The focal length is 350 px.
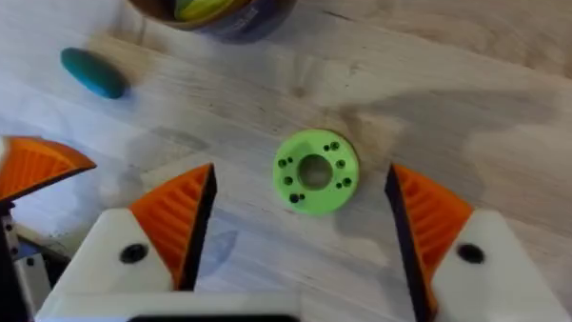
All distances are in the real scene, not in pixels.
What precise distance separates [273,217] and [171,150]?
143 millimetres

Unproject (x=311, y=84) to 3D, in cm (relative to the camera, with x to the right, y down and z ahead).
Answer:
(2.7, -8.1, 36.4)

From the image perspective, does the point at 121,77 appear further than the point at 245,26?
Yes

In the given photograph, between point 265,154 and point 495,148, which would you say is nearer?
point 495,148

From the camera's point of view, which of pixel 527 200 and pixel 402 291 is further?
pixel 402 291

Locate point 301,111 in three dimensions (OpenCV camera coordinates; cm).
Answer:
(1.6, -5.2, 37.0)

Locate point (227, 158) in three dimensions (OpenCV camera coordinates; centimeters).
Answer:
(-6.5, -0.3, 39.6)

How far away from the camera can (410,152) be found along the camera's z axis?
0.347 metres

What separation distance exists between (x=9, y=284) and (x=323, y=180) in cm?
27.7

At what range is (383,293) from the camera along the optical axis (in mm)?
369

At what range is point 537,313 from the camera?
0.270 feet

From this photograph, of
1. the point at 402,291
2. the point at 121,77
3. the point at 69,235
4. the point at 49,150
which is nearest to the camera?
the point at 49,150

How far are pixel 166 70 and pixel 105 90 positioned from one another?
7.0cm

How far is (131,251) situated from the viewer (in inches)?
5.87

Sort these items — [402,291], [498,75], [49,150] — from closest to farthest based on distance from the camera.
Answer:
1. [49,150]
2. [498,75]
3. [402,291]

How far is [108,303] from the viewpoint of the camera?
0.122 meters

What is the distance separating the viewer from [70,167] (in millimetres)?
246

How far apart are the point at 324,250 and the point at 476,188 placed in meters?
0.167

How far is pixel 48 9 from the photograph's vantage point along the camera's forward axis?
43.4 cm

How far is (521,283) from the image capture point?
0.292ft

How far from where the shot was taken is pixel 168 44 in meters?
0.399

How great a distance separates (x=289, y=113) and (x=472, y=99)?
0.181 m

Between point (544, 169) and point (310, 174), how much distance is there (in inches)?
8.77
